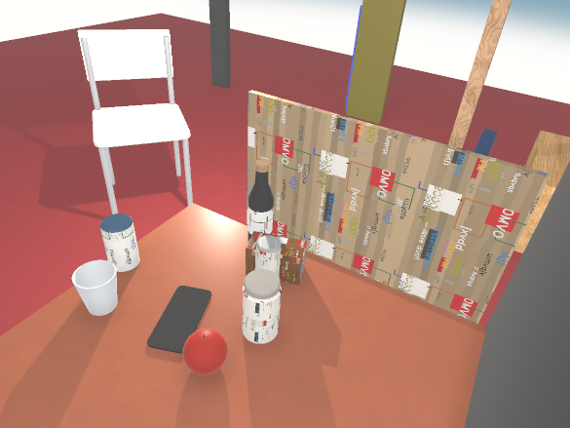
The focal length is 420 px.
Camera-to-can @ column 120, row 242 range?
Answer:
~912 millimetres
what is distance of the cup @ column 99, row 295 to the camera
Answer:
~824 millimetres
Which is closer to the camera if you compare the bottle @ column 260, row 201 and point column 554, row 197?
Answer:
point column 554, row 197
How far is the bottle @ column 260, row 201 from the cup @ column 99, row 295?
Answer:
~383 millimetres
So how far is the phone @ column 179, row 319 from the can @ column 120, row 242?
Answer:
~214 millimetres
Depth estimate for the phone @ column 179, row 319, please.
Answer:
~858 millimetres
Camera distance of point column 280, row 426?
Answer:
~702 millimetres
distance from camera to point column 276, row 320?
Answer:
~807 millimetres
